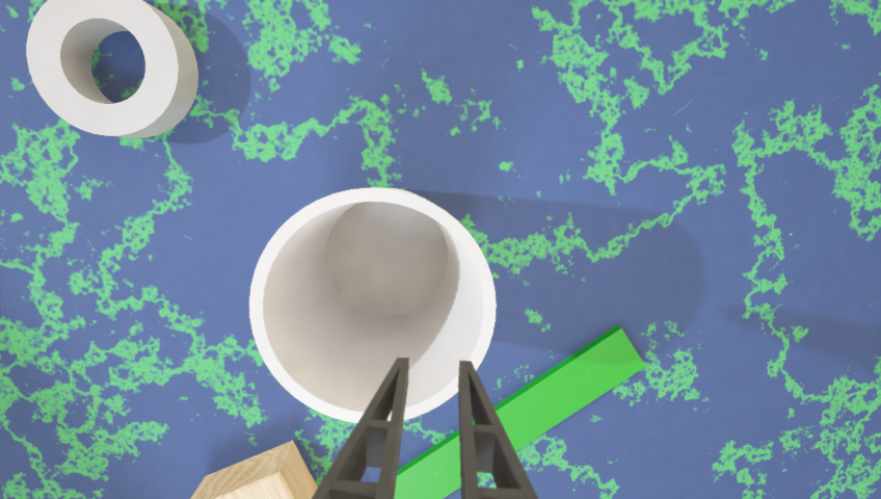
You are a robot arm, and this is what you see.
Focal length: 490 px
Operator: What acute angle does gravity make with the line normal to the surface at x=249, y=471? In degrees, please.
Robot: 90
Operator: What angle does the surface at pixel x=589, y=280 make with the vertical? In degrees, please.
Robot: 90
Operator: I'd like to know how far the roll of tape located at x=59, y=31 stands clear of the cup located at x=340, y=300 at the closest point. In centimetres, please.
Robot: 7.5
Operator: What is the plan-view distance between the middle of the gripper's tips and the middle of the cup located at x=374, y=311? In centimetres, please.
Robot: 1.7
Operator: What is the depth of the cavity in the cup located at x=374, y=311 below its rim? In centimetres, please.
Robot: 8.2
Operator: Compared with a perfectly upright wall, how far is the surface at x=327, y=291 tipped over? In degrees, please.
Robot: 3
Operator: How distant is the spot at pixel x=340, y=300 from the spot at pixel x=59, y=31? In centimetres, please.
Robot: 15.1
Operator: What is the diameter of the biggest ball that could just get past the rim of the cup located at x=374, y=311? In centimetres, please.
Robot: 6.5
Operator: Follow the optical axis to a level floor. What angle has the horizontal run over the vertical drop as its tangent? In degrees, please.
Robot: 11
